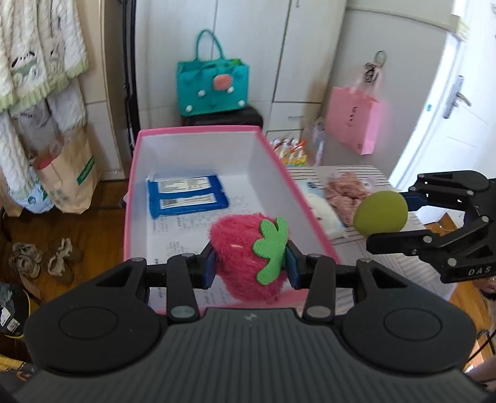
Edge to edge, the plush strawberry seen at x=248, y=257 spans 39mm.
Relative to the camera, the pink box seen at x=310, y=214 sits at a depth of 261mm.
